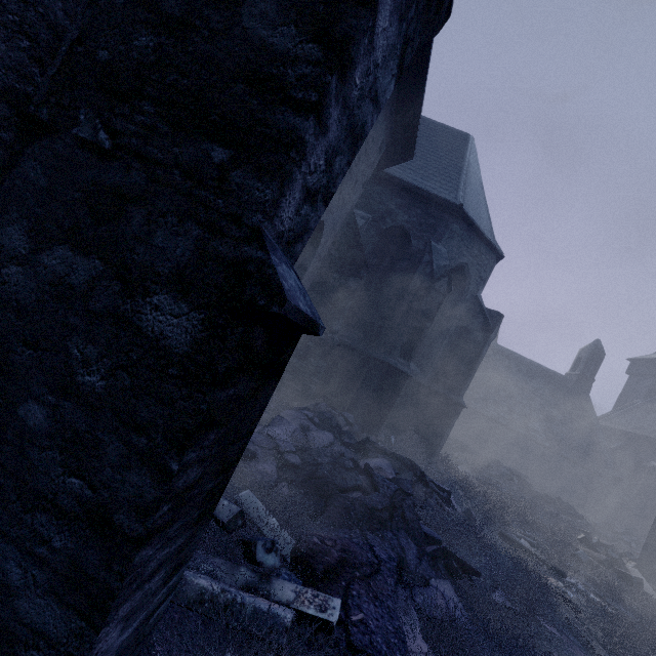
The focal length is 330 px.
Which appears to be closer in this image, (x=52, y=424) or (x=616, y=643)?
(x=52, y=424)

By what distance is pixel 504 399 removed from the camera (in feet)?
78.6

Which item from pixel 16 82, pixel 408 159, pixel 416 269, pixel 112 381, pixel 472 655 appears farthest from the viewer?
pixel 416 269

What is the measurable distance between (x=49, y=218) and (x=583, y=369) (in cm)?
3445

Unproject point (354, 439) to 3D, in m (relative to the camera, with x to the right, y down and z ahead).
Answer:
(0.56, 2.37, 7.00)

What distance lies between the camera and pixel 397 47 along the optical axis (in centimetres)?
158

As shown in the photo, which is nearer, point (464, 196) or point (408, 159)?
point (408, 159)

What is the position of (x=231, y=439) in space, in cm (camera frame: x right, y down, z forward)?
(-42, 48, 142)

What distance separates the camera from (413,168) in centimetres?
1085

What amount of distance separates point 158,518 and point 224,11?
6.24 feet

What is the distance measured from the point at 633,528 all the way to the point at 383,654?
3077 centimetres

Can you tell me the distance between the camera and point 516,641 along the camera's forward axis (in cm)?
310

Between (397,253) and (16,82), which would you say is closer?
(16,82)

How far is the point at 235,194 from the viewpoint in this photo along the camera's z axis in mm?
1210

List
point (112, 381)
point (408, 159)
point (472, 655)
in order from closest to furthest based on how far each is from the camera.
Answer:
1. point (112, 381)
2. point (472, 655)
3. point (408, 159)

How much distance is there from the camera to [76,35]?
4.52 feet

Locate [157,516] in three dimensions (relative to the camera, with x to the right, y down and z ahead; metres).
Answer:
(-0.58, 0.64, 1.11)

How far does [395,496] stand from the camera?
420 cm

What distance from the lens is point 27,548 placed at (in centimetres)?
115

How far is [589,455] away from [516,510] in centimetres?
1738

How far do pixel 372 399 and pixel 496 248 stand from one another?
6.96 metres

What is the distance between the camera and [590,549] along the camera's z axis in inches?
344

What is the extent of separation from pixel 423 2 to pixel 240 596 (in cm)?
331
